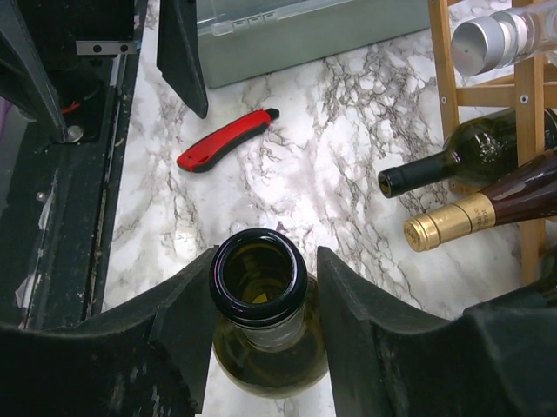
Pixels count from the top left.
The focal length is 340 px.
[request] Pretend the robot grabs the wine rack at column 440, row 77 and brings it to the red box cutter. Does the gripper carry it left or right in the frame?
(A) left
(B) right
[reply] A
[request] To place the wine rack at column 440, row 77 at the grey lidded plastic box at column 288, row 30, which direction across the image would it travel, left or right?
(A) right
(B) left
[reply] B
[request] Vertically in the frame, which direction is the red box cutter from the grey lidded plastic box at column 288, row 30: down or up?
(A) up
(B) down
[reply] B
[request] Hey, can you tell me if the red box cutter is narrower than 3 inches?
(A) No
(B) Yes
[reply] B
